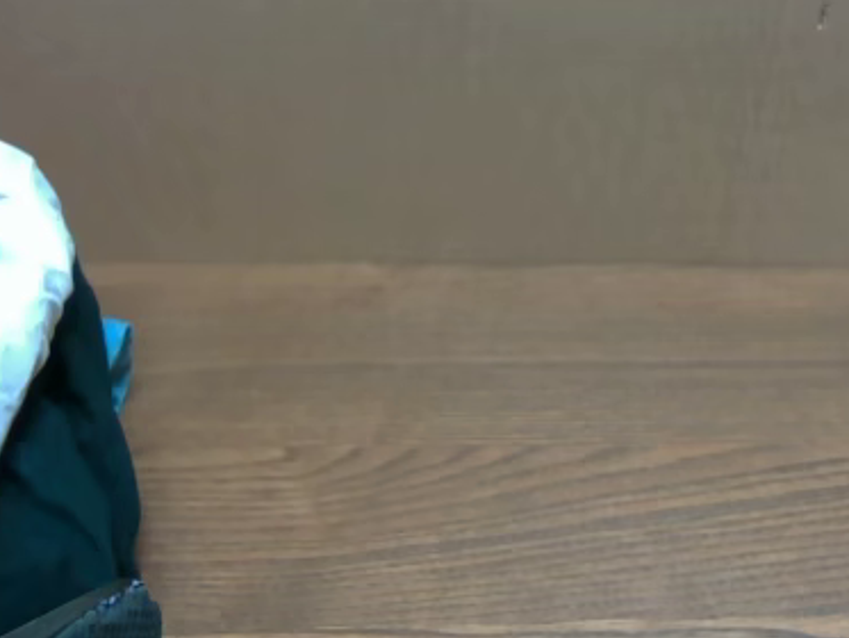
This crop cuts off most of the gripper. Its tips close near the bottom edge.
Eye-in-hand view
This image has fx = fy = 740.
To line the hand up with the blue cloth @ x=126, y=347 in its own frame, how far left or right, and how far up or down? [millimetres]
Move the gripper 216 millimeters to the left and 101 millimeters down.
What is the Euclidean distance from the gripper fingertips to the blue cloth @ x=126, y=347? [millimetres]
Around 383 millimeters to the blue cloth @ x=126, y=347.
